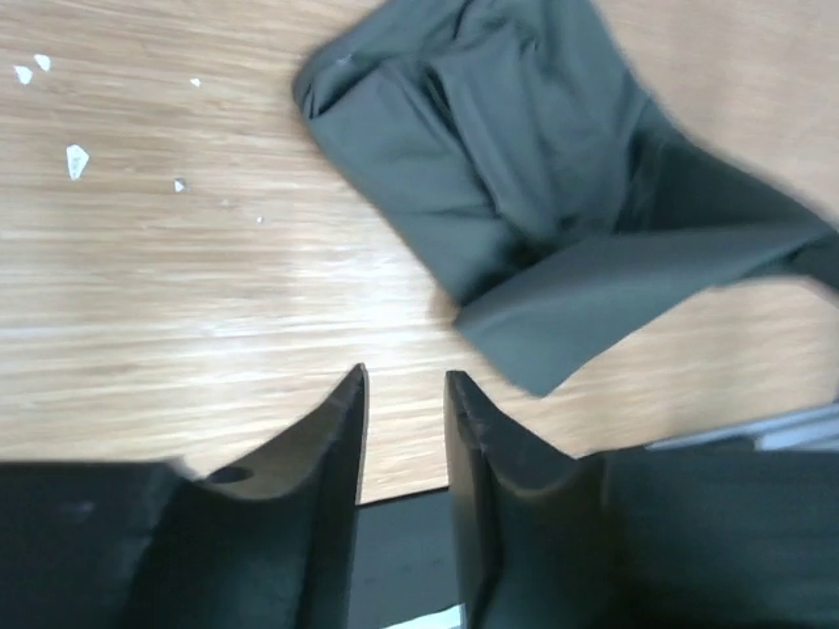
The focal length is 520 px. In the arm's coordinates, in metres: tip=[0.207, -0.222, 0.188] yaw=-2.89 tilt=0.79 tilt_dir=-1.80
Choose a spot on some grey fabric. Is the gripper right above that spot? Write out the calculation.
Grey fabric: at (493, 123)
Going straight down, the gripper lands at: (285, 295)
Gap right in the picture ≈ 0.129 m
Gap up in the picture ≈ 0.104 m
Picture right, in the arm's axes = (cos(yaw), sin(yaw)) = (cos(-2.89), sin(-2.89)) = (-0.969, -0.249)
Picture up, in the arm's axes = (-sin(yaw), cos(yaw)) = (0.249, -0.969)
Move = gap right × picture right + gap up × picture up = 0.129 × (-0.969, -0.249) + 0.104 × (0.249, -0.969) = (-0.099, -0.133) m
Goal = tip + move = (0.207, -0.222) + (-0.099, -0.133) = (0.108, -0.355) m
Length of the move = √((-0.099)² + (-0.133)²) = 0.166 m
Lined up (within 0.02 m)? 0.166 ≥ 0.02, so no
